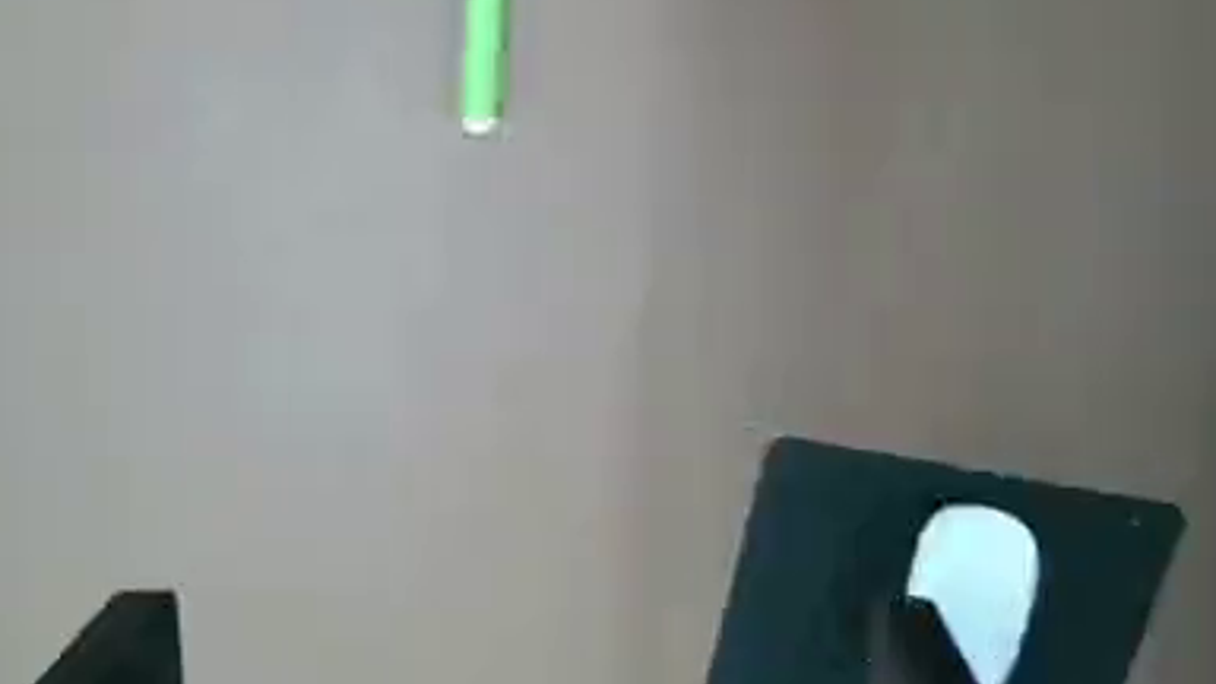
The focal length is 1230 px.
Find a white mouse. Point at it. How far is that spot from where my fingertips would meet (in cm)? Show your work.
Where the fingertips would meet: pixel (532, 618), depth ≈ 15.6 cm
White mouse: pixel (976, 565), depth ≈ 57.8 cm
Ahead = object depth - fingertip depth = 57.8 - 15.6 = 42.2 cm
Right of the fingertips ≈ 18.7 cm
Down from the fingertips ≈ 11.2 cm
Distance = sqrt(ahead^2 + right^2 + down^2) = sqrt(42.2^2 + 18.7^2 + 11.2^2) = 47.5 cm
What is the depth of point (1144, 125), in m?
0.538
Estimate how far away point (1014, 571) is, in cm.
58.0
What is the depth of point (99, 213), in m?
0.548
